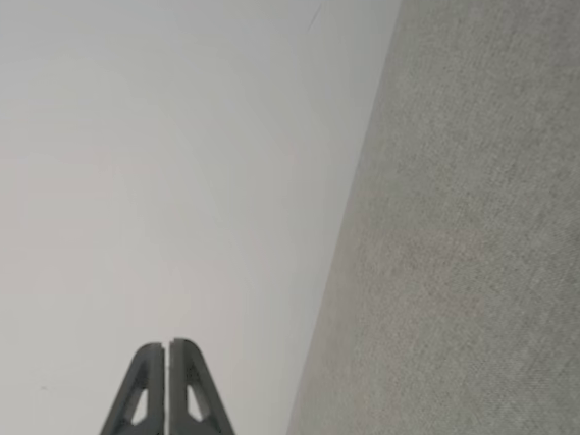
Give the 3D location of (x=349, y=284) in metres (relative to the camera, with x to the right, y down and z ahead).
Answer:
(0.043, 0.052, 0.400)

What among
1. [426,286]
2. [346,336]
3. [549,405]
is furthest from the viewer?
[346,336]

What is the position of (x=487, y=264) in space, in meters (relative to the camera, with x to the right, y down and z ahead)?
(0.081, 0.021, 0.236)

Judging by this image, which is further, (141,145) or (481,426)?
(141,145)

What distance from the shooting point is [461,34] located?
276 millimetres

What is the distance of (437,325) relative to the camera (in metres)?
0.268

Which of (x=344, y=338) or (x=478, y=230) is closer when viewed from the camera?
(x=478, y=230)

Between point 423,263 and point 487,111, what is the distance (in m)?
0.081

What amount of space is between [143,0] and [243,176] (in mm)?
203

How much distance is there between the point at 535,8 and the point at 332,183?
373 millimetres

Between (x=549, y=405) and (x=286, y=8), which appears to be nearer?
(x=549, y=405)

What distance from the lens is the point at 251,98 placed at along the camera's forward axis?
0.543m

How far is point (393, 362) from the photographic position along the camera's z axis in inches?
12.24

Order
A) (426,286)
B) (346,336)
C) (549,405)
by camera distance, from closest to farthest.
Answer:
1. (549,405)
2. (426,286)
3. (346,336)

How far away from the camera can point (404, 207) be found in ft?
1.041

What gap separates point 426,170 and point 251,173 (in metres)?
0.289

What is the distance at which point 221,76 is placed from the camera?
1.734ft

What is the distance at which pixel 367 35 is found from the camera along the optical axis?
1.792 feet

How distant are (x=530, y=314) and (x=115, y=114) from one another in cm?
42.3

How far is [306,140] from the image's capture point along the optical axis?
0.572 metres

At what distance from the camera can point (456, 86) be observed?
0.275 m

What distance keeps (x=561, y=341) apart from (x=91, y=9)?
1.532 feet

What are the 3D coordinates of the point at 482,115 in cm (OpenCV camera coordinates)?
(8.1, -4.3, 25.0)
